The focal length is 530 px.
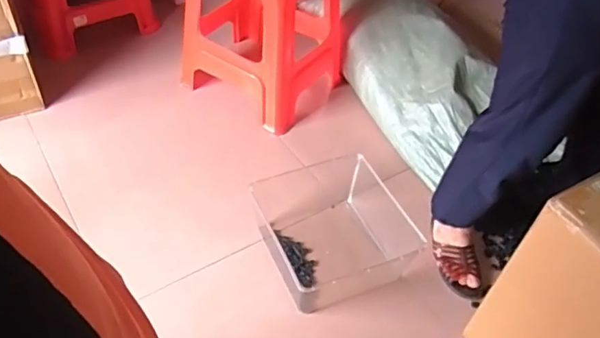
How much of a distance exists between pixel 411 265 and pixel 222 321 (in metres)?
0.45

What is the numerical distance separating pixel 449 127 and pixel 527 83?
63.1cm

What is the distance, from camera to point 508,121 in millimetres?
920

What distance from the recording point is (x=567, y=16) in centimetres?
73.5

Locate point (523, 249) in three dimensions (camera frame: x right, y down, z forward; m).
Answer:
(0.373, 0.134, 0.928)

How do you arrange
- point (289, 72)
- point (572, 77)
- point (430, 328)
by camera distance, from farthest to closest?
point (289, 72) → point (430, 328) → point (572, 77)

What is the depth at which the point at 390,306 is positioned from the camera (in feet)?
3.94

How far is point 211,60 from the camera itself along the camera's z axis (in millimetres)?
1587

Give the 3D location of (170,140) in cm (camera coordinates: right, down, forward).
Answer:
(-37.1, -8.1, 150.0)

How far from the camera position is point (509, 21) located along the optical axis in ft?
2.74

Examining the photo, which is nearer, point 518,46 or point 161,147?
point 518,46

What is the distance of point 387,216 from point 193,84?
73.9 centimetres

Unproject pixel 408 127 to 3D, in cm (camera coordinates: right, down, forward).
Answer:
(29.3, -11.5, 147.8)

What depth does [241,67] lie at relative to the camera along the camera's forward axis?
5.080 ft

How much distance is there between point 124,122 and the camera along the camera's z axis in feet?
4.87

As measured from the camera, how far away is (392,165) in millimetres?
1523

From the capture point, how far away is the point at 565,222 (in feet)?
2.72

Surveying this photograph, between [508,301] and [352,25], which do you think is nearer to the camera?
[508,301]

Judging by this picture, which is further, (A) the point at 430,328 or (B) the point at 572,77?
(A) the point at 430,328

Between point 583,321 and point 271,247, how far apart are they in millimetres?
649

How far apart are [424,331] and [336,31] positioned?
0.86m

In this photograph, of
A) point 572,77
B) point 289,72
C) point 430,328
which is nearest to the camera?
point 572,77

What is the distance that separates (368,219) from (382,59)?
463mm
